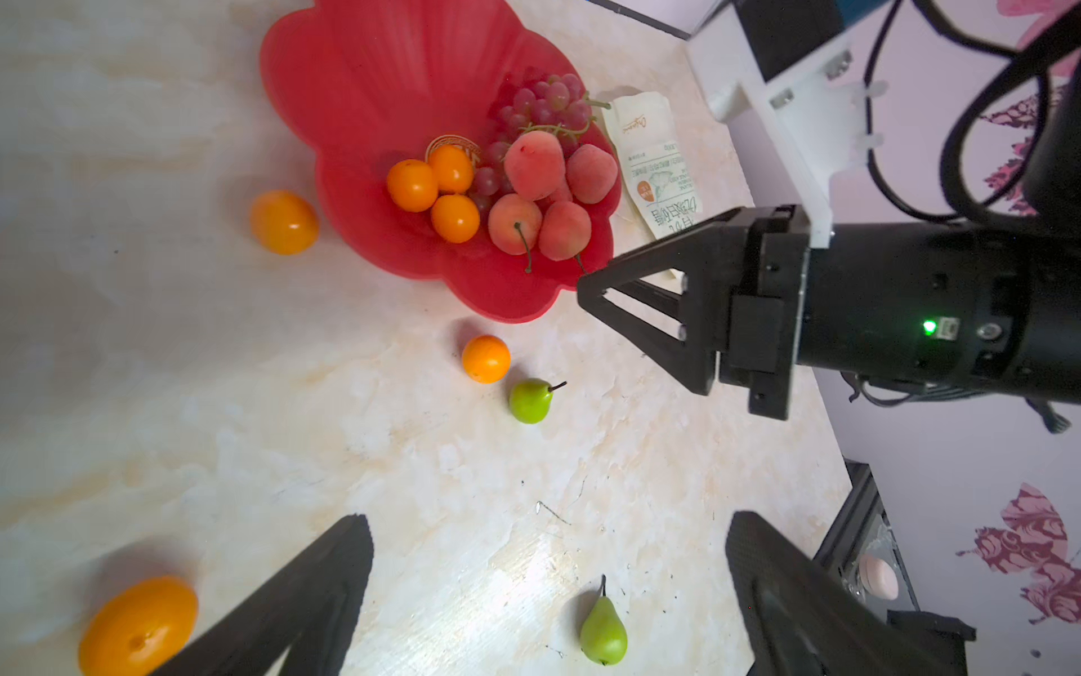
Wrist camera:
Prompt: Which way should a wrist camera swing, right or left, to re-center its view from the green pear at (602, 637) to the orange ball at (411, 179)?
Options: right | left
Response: left

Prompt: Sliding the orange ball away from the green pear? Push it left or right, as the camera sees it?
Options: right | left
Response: left

